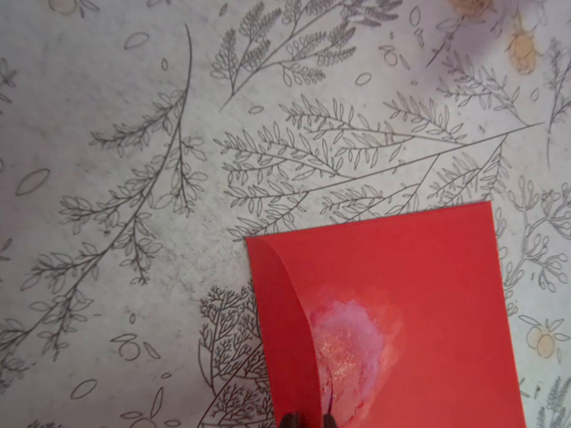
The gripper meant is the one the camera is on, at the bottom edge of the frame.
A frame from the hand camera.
fingertip plane to the red envelope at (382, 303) (mm) ... 29
the red envelope offset above or below gripper aim (wrist camera) (mm; use signs: + is up) ... 22
the red envelope horizontal offset from tool tip (mm; use signs: + is left) ... -24
